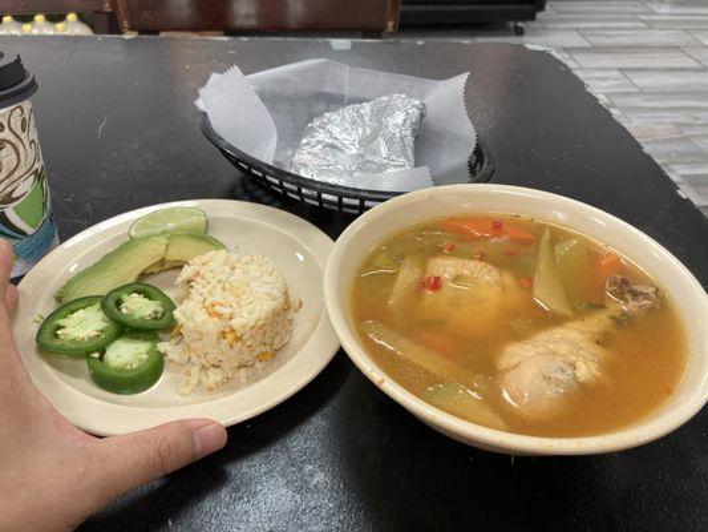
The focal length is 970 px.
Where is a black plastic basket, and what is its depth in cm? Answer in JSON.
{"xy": [322, 188], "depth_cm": 65.0}
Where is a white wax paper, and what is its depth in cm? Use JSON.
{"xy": [332, 88], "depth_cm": 81.5}
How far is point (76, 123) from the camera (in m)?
0.83
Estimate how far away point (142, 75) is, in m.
0.92
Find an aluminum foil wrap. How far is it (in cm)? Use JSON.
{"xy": [359, 140], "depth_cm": 79.0}
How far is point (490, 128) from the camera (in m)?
0.86
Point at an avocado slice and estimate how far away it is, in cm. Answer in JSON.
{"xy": [114, 267], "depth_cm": 63.0}
